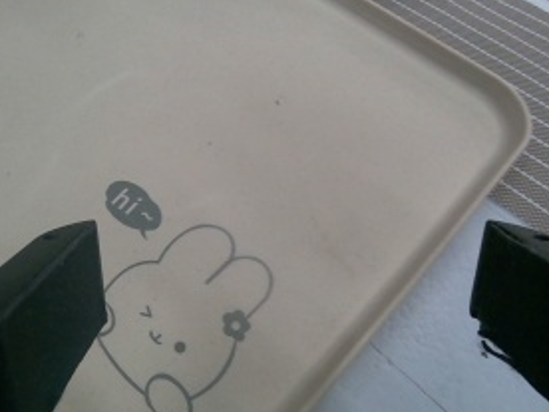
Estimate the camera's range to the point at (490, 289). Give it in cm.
About 9.4 cm
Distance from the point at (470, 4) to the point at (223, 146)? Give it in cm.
About 19.2 cm
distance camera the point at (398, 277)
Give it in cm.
About 18.9 cm
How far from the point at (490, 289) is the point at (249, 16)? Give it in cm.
About 22.3 cm
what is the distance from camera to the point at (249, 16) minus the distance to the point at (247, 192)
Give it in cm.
About 5.8 cm
